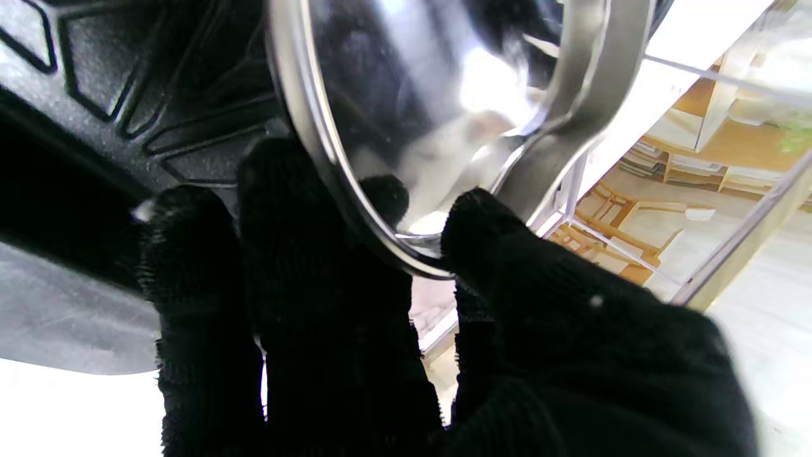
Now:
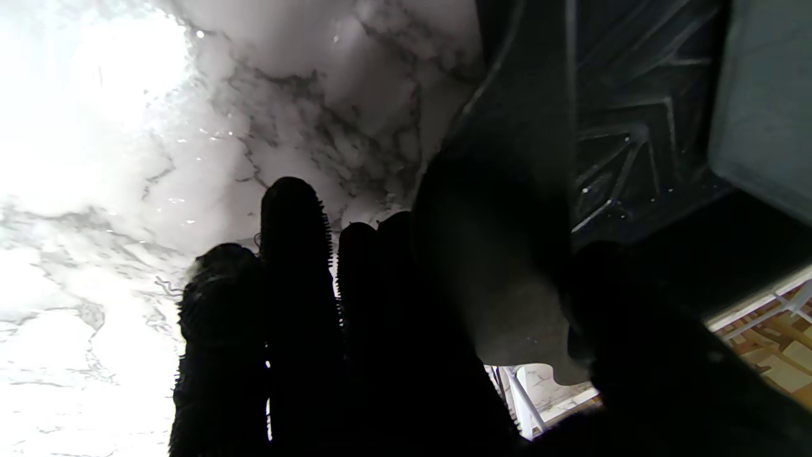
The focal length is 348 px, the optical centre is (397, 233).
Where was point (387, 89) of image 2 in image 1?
out of view
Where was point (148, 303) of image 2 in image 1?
out of view
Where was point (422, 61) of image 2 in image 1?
out of view
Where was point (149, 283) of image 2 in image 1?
out of view
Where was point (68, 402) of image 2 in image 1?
out of view
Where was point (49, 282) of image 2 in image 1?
out of view
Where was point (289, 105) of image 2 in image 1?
out of view
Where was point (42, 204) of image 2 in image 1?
out of view
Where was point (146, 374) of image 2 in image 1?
out of view
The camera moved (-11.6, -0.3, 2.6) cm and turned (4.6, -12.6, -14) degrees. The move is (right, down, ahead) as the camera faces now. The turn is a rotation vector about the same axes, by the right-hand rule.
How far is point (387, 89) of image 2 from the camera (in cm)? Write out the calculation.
Match in image 1: out of view, so can't triangulate
Estimated depth ≈ 10.9 cm
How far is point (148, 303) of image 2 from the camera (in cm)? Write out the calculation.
Match in image 1: out of view, so can't triangulate
Estimated depth ≈ 13.2 cm
